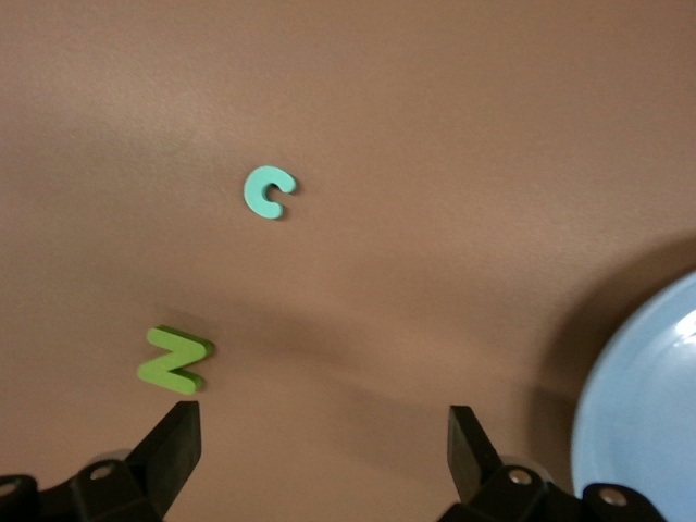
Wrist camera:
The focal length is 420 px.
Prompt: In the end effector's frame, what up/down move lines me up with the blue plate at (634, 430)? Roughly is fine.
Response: Move the gripper 3 centimetres down.

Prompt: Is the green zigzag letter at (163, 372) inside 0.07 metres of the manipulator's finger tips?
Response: no

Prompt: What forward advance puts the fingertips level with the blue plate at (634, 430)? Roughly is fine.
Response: Roughly 5 centimetres ahead of the tips.

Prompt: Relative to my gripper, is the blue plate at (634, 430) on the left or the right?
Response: Right.

